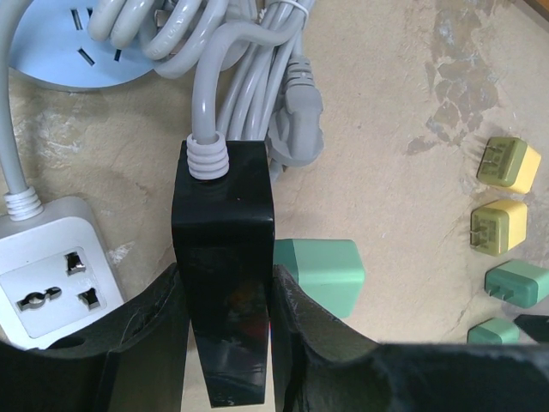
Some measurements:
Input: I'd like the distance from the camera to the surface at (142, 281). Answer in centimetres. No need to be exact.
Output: 21 cm
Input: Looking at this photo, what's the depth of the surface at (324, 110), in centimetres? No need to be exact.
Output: 25 cm
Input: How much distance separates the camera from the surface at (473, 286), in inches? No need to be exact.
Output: 15 in
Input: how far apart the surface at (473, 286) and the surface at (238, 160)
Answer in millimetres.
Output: 344 mm
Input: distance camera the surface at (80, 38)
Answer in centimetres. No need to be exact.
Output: 15 cm
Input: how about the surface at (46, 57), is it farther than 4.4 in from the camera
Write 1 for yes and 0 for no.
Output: 1
